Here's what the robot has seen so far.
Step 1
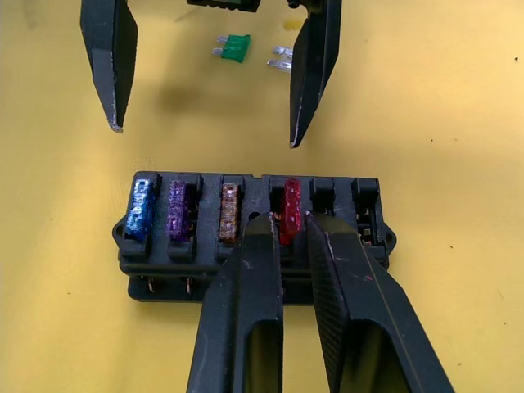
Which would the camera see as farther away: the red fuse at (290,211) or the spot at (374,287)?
the red fuse at (290,211)
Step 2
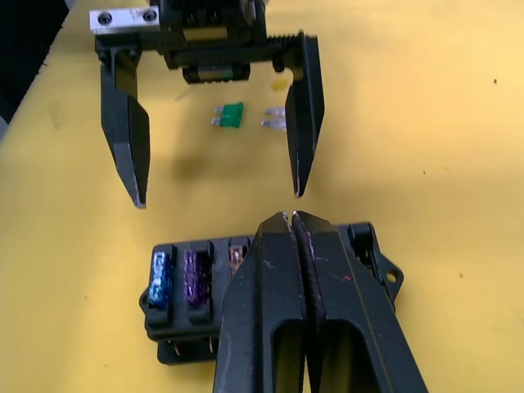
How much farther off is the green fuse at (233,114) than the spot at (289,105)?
3.8 cm
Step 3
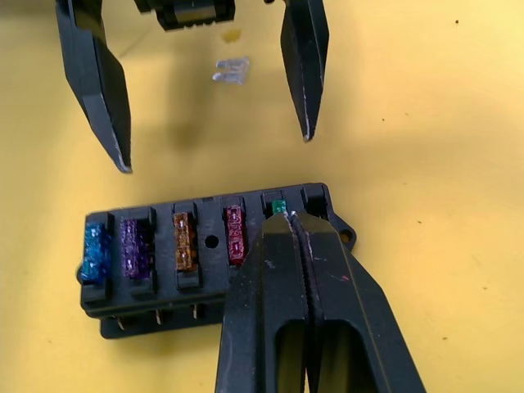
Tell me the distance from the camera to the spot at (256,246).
7.6 cm
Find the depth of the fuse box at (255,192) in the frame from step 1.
11.8 cm
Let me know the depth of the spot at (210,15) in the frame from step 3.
14.6 cm
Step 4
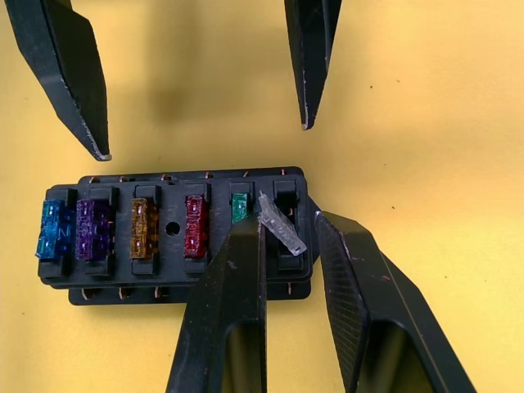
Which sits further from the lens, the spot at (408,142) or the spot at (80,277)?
the spot at (408,142)
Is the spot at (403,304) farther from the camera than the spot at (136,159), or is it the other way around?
the spot at (136,159)
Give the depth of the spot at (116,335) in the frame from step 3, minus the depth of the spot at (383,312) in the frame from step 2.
5.6 cm
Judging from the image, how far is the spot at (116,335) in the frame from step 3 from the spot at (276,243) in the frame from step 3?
8.4 cm
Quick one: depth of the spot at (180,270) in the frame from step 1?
10.8 cm
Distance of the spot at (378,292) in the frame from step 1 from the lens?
6.3 cm
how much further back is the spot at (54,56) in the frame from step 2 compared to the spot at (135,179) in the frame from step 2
10.2 cm
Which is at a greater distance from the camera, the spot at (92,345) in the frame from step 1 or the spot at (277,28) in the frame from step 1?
the spot at (277,28) in the frame from step 1
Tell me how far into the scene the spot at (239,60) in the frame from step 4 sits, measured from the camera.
14.7 cm
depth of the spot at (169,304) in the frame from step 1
12.5 cm
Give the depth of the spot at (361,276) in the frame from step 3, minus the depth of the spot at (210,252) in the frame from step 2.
-6.2 cm
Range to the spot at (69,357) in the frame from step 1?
11.4 cm
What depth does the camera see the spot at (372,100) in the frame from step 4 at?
13.9 cm
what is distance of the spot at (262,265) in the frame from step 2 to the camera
6.7 cm
